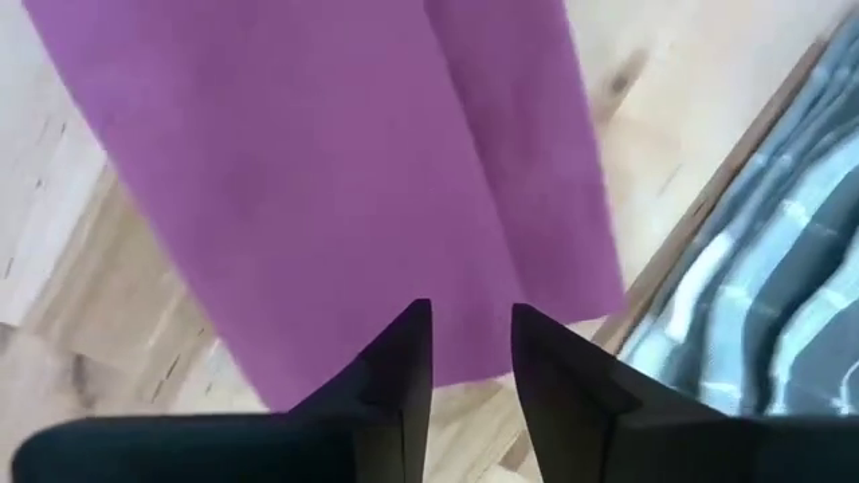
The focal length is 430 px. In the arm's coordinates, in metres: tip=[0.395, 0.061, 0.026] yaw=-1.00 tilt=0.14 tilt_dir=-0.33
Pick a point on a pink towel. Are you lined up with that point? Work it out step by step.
Pink towel: pixel (346, 138)
Where the gripper would land: (450, 266)
Gap right in the image ≈ -0.032 m
Gap up in the image ≈ 0.042 m
Image right, in the arm's axes = (cos(yaw), sin(yaw)) = (cos(-1.00), sin(-1.00)) = (0.540, -0.841)
Image up, in the arm's axes = (-sin(yaw), cos(yaw)) = (0.841, 0.540)
Move = gap right × image right + gap up × image up = -0.032 × (0.540, -0.841) + 0.042 × (0.841, 0.540) = (0.018, 0.050) m
Target = tip + move = (0.395, 0.061) + (0.018, 0.050) = (0.413, 0.111) m
Length of the move = √(0.018² + 0.050²) = 0.053 m
Lined up (within 0.02 m)? 0.053 ≥ 0.02, so no
